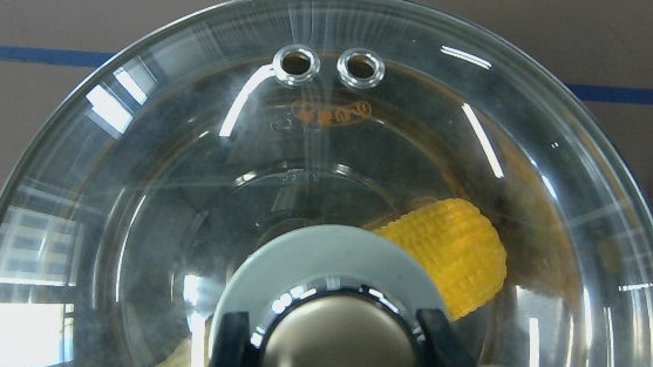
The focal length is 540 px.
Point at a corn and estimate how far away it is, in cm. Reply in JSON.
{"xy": [450, 239], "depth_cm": 23.4}
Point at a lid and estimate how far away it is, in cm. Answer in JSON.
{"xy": [167, 153], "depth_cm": 24.1}
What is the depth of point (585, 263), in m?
0.21
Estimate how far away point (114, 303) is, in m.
0.23
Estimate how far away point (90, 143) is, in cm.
21.1
